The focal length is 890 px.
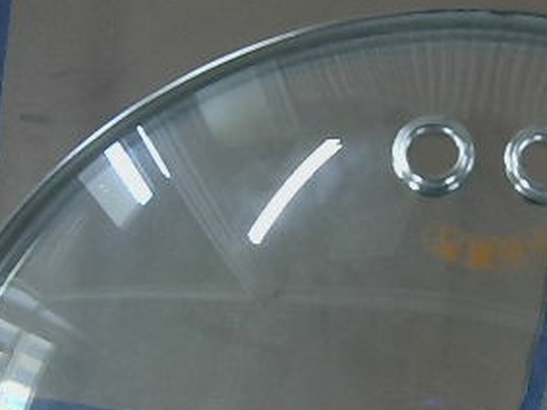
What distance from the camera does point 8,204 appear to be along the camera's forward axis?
14.94 inches

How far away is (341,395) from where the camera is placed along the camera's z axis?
0.347 meters

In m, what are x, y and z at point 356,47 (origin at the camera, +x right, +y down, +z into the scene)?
(0.018, -0.035, 0.199)

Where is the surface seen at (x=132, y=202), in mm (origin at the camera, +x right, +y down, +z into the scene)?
(-32, 0, 214)

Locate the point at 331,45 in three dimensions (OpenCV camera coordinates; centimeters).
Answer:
(1.3, -3.5, 19.7)

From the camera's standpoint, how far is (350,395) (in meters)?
0.346

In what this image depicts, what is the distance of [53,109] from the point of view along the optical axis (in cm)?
37.2

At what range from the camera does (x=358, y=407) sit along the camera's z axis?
1.137 feet

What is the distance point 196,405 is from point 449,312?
101mm

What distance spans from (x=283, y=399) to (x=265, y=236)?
0.110m

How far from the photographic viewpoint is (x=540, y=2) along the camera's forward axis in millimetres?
342

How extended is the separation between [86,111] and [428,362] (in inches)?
6.56

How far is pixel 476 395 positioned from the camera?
346 millimetres

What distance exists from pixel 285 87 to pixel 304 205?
5.5cm

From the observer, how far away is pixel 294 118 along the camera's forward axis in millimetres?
213

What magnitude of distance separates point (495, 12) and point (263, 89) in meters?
0.053

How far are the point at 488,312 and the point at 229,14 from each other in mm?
153

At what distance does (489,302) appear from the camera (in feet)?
1.099
